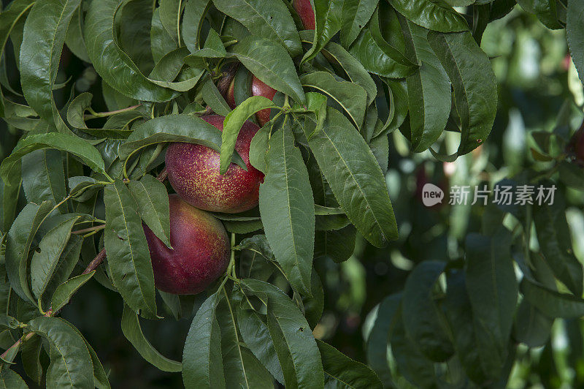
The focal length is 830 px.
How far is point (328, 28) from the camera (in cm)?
52.8
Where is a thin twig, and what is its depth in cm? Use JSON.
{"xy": [109, 112], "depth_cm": 59.6}
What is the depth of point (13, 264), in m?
0.553
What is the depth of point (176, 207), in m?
0.572
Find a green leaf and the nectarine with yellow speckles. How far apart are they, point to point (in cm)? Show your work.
Green leaf: at (288, 209), depth ≈ 50.3 cm
Nectarine with yellow speckles: at (208, 177), depth ≈ 54.0 cm
Difference in the image plane ≈ 5.6 cm
Depth difference = 54.0 - 50.3 = 3.7 cm
Straight-line distance = √(difference in the image plane² + depth difference²) = √(5.6² + 3.7²) = 6.7 cm
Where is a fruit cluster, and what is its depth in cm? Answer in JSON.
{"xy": [192, 216], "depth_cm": 57.1}
